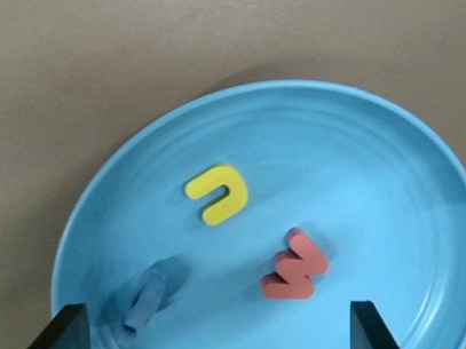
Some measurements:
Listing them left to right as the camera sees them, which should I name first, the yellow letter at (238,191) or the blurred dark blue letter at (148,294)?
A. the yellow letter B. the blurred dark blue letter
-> B.
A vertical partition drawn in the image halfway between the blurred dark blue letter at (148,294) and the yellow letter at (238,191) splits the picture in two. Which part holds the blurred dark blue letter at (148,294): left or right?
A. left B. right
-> A.
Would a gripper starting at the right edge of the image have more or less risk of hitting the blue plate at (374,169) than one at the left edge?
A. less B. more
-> B.
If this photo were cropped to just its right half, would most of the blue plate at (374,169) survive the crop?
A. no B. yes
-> B.
